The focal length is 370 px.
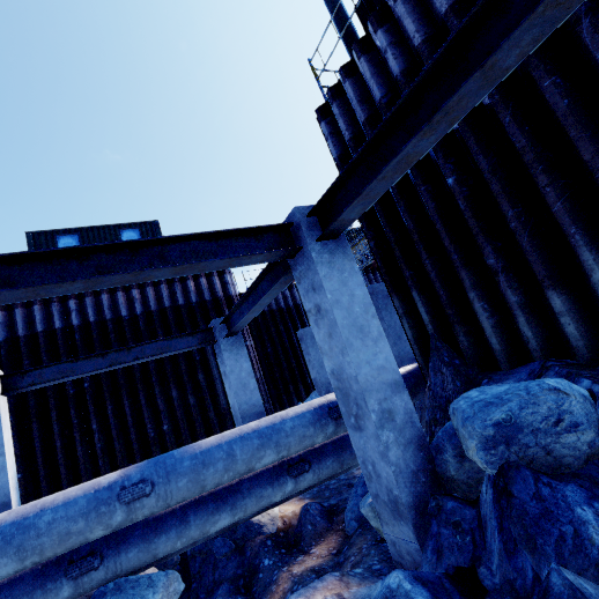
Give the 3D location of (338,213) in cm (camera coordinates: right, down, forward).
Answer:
(45, -103, 444)

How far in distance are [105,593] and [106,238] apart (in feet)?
54.3

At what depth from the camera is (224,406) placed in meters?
12.9

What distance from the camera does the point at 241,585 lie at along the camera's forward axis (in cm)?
616

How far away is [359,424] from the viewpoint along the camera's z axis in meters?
4.42

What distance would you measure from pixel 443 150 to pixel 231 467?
18.2ft

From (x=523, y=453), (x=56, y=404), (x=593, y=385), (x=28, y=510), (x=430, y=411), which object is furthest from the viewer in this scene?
(x=56, y=404)

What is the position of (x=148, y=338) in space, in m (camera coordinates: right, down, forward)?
(-5.31, 1.35, 12.67)

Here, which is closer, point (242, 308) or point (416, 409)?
point (416, 409)

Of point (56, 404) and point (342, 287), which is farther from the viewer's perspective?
point (56, 404)

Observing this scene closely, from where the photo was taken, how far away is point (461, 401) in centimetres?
379

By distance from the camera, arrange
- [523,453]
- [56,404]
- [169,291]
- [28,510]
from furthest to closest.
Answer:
[169,291]
[56,404]
[28,510]
[523,453]

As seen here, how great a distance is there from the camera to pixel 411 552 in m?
4.04

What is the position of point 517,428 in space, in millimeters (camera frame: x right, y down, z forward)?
(1815, 1079, 3237)

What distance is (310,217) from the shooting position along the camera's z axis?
4.78 m

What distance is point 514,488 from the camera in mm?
3087

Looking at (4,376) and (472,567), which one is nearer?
(472,567)

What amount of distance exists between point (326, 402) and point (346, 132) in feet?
16.8

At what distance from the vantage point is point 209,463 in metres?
5.14

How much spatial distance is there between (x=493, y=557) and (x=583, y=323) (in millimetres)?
2871

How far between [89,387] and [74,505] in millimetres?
8044

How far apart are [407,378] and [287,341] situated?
41.2ft

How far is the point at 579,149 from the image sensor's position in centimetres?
416
